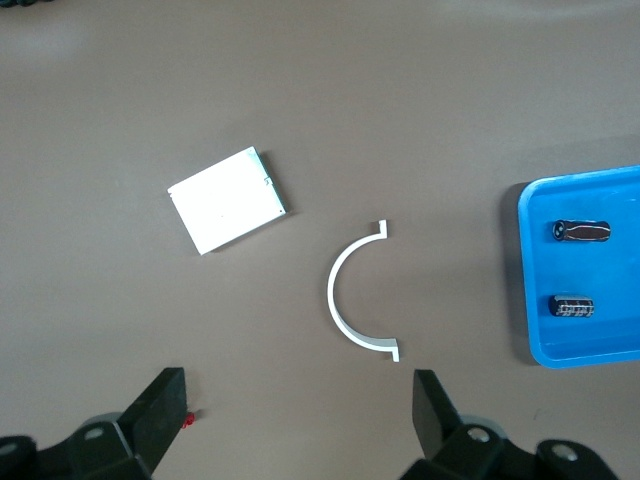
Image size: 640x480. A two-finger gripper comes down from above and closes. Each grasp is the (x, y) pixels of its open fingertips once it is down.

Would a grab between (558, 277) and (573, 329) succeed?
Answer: Yes

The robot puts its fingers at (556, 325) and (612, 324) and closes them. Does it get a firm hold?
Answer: No

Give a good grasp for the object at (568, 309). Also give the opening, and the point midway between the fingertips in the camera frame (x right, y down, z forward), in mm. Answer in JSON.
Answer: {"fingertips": [[566, 286], [566, 319]], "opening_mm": 48, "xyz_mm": [345, 84, 546]}

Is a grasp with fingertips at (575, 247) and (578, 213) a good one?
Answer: Yes

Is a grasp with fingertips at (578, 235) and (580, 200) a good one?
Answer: No

